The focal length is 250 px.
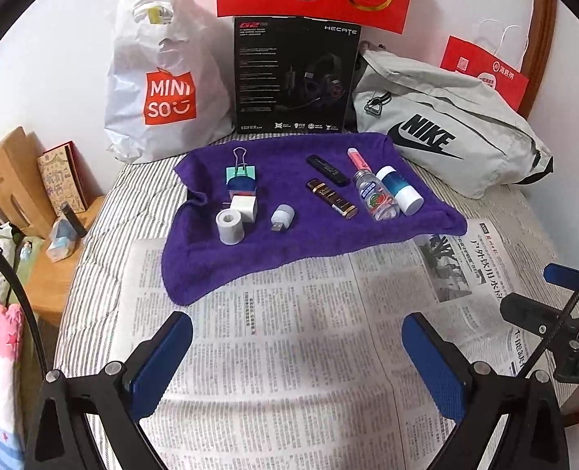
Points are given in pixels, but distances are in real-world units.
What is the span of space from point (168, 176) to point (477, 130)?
0.527 metres

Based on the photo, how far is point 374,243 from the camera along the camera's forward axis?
29.6 centimetres

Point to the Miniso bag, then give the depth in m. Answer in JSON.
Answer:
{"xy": [162, 76], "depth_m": 0.282}

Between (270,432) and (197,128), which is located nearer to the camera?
(270,432)

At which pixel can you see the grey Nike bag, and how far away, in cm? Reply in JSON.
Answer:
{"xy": [445, 134], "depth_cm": 34.6}

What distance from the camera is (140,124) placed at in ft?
1.086

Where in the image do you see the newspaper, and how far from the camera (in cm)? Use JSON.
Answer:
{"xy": [293, 368], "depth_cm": 20.4}

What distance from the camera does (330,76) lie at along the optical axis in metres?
0.381

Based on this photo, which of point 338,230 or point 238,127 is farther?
point 238,127

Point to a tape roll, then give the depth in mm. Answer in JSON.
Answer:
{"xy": [230, 226], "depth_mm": 269}

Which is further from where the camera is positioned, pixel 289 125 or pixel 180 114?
pixel 289 125

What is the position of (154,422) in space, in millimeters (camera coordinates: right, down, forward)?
(-125, 167, 155)

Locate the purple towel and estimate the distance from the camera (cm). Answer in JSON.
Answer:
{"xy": [301, 240], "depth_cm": 26.0}

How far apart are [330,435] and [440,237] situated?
29.2 cm

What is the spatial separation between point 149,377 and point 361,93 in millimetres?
521

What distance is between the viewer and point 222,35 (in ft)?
1.077

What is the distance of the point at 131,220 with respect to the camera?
0.319m

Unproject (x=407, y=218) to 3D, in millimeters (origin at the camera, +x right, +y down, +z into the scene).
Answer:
(145, -21, 286)

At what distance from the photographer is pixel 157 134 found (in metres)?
0.352

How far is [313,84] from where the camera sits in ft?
1.287

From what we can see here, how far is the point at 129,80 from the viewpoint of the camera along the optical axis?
11.10 inches

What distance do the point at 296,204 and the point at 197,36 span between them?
0.290 m
